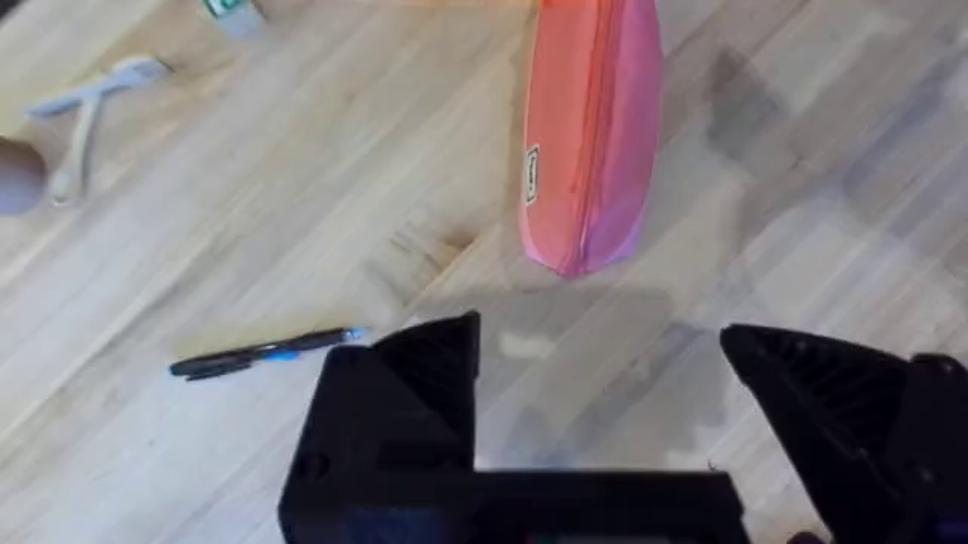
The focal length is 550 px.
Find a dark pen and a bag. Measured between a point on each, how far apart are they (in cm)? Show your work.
Dark pen: pixel (230, 361), depth ≈ 39.4 cm
Bag: pixel (596, 65), depth ≈ 29.7 cm
Difference in the image plane ≈ 29.8 cm
Depth difference = 39.4 − 29.7 = 9.7 cm
Distance = √(difference in the image plane² + depth difference²) = √(29.8² + 9.7²) = 31.3 cm
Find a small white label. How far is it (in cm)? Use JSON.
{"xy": [533, 153], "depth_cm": 34.0}
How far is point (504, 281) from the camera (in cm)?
38.3
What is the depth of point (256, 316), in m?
0.397
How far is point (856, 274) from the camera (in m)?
0.364
